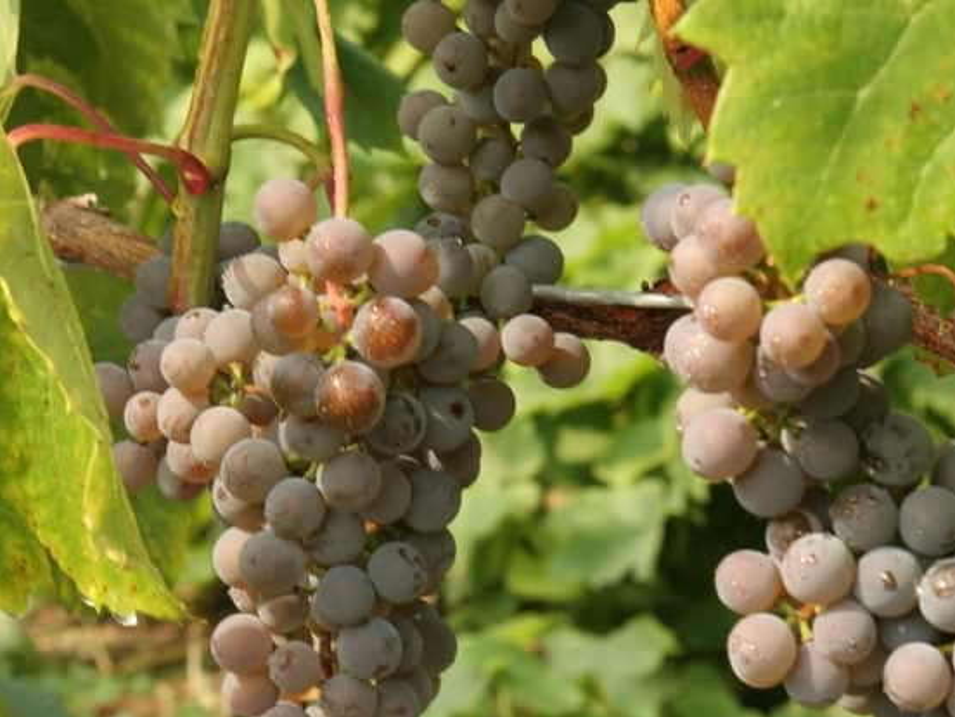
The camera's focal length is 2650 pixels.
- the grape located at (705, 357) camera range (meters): 0.460
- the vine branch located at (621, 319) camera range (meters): 0.548
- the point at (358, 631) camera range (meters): 0.506
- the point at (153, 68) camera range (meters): 0.775
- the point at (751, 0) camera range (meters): 0.447
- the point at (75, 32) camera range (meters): 0.766
